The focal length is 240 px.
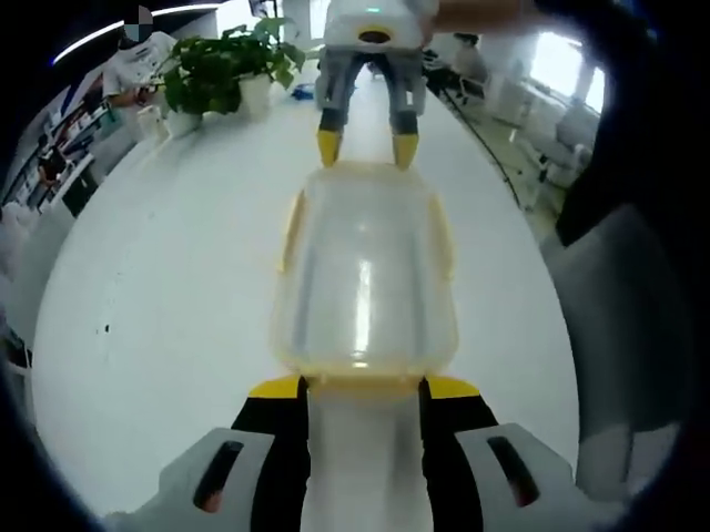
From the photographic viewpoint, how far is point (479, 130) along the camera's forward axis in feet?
7.08

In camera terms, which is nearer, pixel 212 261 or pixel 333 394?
pixel 333 394

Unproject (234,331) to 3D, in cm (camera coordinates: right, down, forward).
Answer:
(-11.6, 6.0, 18.7)

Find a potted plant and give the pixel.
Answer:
(216, 73)

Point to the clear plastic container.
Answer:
[367, 278]

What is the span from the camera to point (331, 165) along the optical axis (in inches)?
8.38

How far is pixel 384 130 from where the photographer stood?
1.319 feet

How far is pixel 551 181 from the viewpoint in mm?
1603

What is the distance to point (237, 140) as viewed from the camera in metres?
0.39

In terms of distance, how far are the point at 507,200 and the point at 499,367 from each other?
0.25 m

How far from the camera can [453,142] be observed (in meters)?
0.39

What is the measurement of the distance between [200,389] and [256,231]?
183mm

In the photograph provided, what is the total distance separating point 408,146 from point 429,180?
5.04 inches

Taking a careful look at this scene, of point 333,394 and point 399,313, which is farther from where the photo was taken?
point 399,313

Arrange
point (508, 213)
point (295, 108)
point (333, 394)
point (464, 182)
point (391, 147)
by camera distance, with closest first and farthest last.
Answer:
point (333, 394) → point (508, 213) → point (464, 182) → point (391, 147) → point (295, 108)

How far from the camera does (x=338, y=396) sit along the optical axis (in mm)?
151

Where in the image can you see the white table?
(144, 323)

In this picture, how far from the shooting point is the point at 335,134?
0.19m

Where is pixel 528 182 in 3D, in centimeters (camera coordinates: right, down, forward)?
(151.9, -76.7, 164.2)

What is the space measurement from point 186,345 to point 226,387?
0.06m
